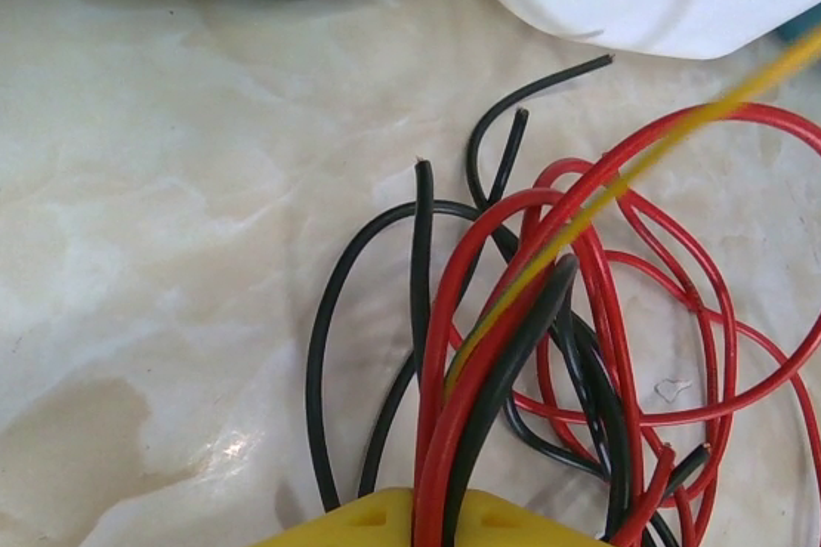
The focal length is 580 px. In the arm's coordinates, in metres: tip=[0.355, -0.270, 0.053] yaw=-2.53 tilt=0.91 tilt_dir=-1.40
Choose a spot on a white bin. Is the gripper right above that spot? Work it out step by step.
White bin: at (693, 3)
Where the gripper would land: (349, 517)
Gap right in the image ≈ 0.084 m
Gap up in the image ≈ 0.146 m
Image right, in the arm's axes = (cos(yaw), sin(yaw)) = (cos(-2.53), sin(-2.53)) = (-0.819, -0.574)
Image up, in the arm's axes = (-sin(yaw), cos(yaw)) = (0.574, -0.819)
Move = gap right × image right + gap up × image up = 0.084 × (-0.819, -0.574) + 0.146 × (0.574, -0.819) = (0.015, -0.168) m
Goal = tip + move = (0.355, -0.270) + (0.015, -0.168) = (0.370, -0.438) m
Length of the move = √(0.015² + (-0.168)²) = 0.169 m
Lined up (within 0.02 m)? 0.169 ≥ 0.02, so no
